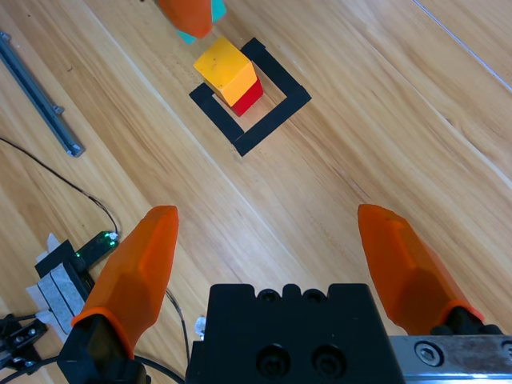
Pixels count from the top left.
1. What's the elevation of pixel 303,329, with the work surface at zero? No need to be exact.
About 27 centimeters
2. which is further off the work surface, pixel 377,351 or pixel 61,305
Pixel 377,351
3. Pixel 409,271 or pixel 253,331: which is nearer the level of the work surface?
Pixel 409,271
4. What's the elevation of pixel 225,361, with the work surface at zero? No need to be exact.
About 28 centimeters
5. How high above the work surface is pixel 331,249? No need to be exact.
About 0 centimeters
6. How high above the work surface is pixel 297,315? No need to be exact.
About 27 centimeters
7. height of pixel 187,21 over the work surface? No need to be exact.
About 16 centimeters
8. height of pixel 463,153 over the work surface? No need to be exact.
About 0 centimeters
